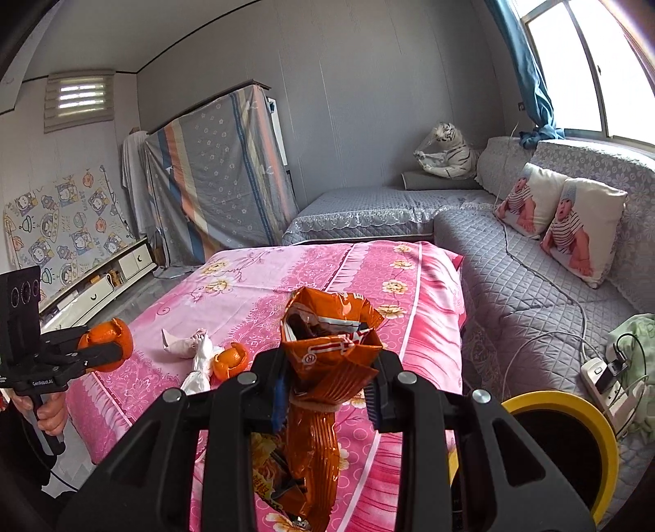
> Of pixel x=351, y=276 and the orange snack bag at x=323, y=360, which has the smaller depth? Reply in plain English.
Of pixel x=351, y=276 and the orange snack bag at x=323, y=360, nearest the camera position is the orange snack bag at x=323, y=360.
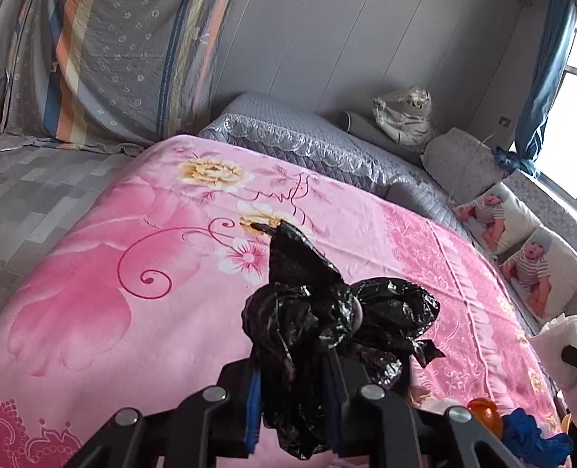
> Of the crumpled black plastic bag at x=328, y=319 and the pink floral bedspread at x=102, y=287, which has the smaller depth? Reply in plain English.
Of the crumpled black plastic bag at x=328, y=319 and the pink floral bedspread at x=102, y=287, nearest the camera position is the crumpled black plastic bag.
